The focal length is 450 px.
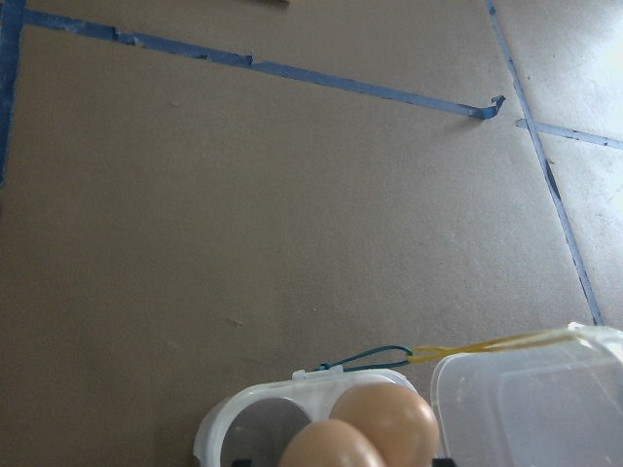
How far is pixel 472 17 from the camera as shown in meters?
0.439

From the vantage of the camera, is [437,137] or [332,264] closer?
[332,264]

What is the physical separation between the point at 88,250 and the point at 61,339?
1.61 inches

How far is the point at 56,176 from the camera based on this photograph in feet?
0.704

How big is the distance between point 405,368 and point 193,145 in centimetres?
17.5

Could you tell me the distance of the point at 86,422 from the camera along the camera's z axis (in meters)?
0.184

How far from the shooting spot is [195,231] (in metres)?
0.235

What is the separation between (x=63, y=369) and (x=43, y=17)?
18.5cm

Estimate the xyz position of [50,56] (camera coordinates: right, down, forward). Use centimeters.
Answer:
(-13.6, -9.4, 23.5)

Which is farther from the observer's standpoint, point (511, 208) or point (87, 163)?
point (511, 208)

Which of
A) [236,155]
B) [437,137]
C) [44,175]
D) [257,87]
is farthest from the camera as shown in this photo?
[437,137]

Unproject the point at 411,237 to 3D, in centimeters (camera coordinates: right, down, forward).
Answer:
(6.6, 0.1, 29.9)

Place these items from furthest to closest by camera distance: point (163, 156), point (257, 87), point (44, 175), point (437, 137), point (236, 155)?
point (437, 137) > point (257, 87) > point (236, 155) > point (163, 156) > point (44, 175)

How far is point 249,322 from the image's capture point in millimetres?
230

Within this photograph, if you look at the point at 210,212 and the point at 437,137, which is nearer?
the point at 210,212

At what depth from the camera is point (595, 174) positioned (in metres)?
0.433

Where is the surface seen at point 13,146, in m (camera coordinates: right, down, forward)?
(-0.140, -0.042, 0.211)

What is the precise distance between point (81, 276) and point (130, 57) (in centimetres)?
13.0

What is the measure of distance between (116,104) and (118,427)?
0.161m

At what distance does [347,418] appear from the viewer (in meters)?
0.179

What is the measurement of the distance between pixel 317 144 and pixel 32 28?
16.9 cm

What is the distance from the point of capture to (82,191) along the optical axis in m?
0.217

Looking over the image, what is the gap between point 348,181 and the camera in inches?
11.56
